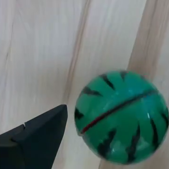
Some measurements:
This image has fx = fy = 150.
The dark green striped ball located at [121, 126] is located 1.2 in from the end effector's fingertips.
